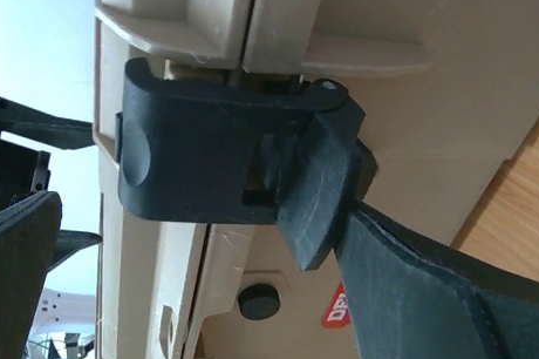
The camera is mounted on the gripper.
Q1. If this photo were printed on thin paper and held up to a light, would the black latch near 212,153 look to the left or right of the red label near 338,313 when seen from the back?
A1. Right.

Q2. Counting the red label near 338,313 and the black latch near 212,153, how many lie further left in the image than the black latch near 212,153: one or none?
A2. None.

Q3. If the camera's near clipping plane were pushed steadily outward, which of the red label near 338,313 or the black latch near 212,153 would get clipped first?
A3. The black latch.

Q4. Using the usual image convention with the origin at the top-left corner, which has a greater row index: the black latch near 212,153 or the red label near 338,313?
A4. The red label.

